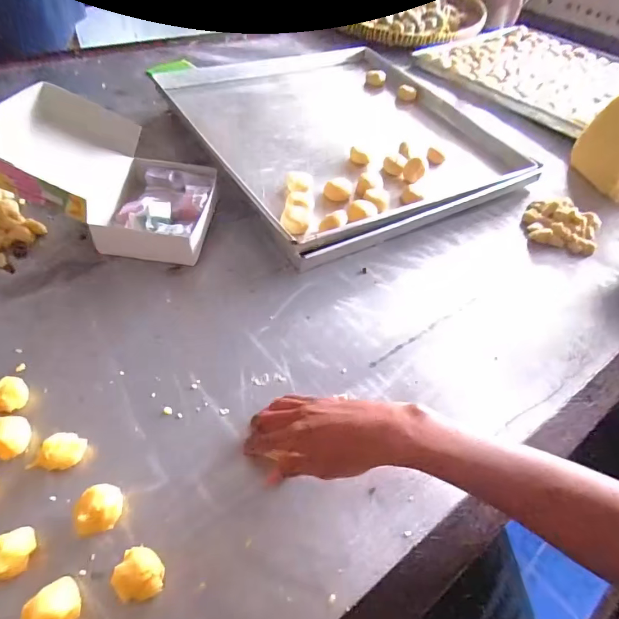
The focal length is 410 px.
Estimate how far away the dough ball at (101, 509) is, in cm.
32.7
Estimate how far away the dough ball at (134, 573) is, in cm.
29.8
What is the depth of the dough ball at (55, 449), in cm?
35.4
